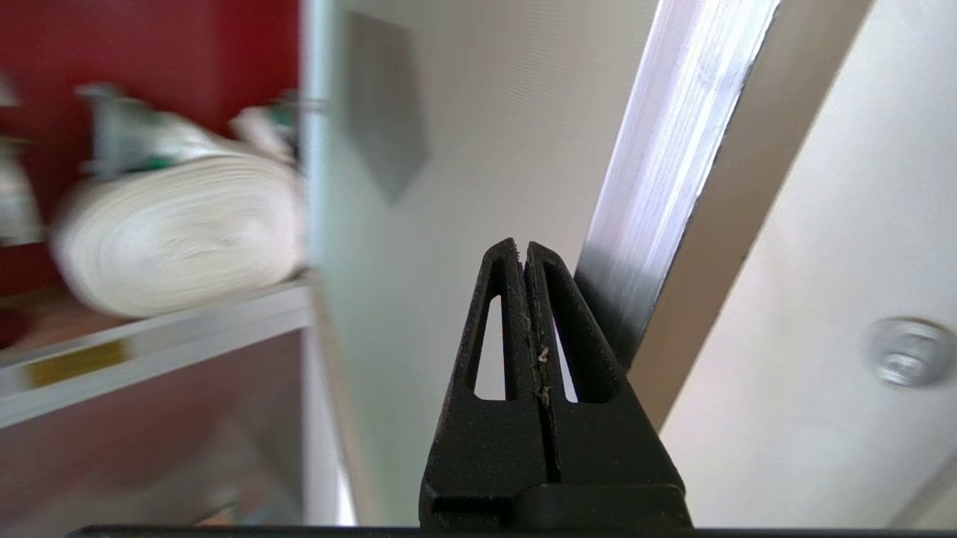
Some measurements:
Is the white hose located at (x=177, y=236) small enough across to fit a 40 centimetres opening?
yes
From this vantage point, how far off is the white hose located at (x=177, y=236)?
0.616 metres
